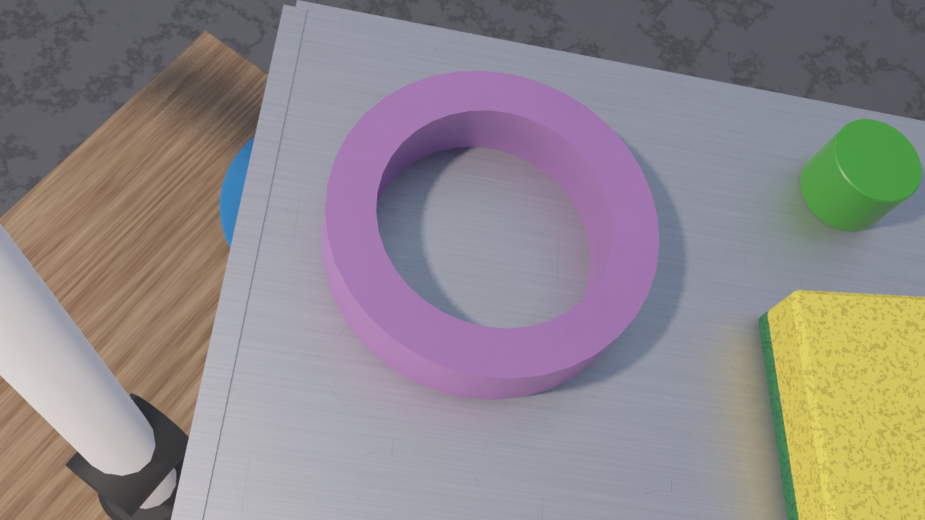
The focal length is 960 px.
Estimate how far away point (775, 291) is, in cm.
33.6
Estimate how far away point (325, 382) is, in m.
0.294
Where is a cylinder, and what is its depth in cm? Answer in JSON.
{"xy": [861, 175], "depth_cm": 33.1}
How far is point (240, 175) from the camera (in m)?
0.816
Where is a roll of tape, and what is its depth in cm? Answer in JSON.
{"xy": [529, 136], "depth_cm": 32.6}
